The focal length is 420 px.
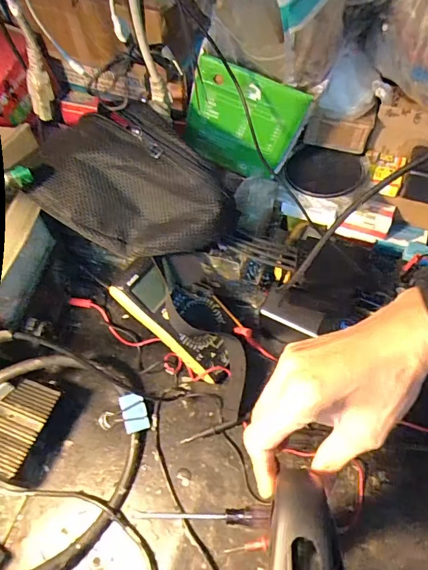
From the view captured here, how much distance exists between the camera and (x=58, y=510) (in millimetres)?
456

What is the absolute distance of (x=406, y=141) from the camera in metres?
0.56

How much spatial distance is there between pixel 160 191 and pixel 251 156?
146mm

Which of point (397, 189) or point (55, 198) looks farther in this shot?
point (397, 189)

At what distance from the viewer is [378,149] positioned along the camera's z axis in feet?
1.92

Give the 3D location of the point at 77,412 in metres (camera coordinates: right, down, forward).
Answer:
(-0.164, 0.153, 0.512)

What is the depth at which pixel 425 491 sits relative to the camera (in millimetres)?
439

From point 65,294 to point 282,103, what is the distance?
356 mm

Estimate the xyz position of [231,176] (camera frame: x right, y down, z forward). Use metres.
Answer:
(0.022, -0.141, 0.554)

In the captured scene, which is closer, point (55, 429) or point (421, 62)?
point (421, 62)

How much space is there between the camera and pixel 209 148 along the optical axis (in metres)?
0.53

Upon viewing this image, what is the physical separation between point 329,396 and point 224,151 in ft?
1.16

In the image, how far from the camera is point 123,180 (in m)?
0.43

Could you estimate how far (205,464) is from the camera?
0.47 m

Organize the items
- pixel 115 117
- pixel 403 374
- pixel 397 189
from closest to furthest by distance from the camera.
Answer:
pixel 403 374 → pixel 115 117 → pixel 397 189

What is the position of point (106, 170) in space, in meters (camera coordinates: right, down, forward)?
(-0.108, -0.115, 0.424)

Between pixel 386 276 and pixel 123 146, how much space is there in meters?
0.36

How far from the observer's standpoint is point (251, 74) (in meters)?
0.43

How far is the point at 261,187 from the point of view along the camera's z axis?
0.53 metres

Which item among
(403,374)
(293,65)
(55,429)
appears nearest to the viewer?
(403,374)

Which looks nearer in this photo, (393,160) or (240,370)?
(240,370)

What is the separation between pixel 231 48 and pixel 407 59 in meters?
0.17

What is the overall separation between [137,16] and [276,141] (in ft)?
0.65
